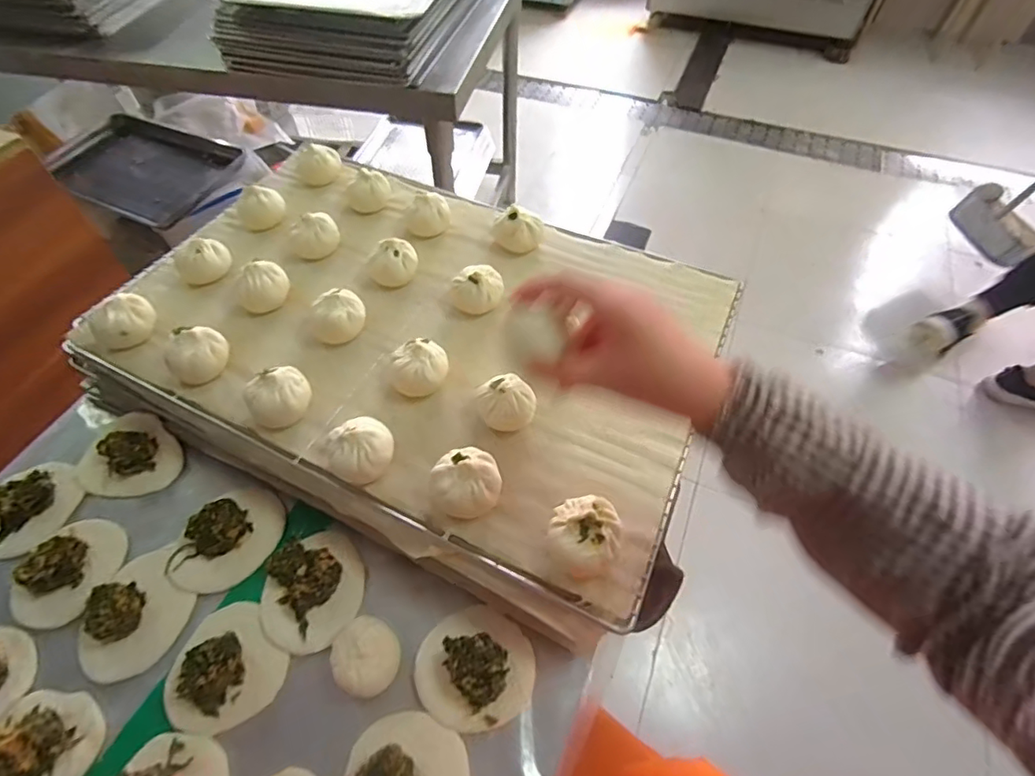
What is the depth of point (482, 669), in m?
0.410
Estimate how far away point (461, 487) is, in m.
0.401
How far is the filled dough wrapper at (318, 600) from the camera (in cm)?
46.6
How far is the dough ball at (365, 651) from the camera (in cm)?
42.4
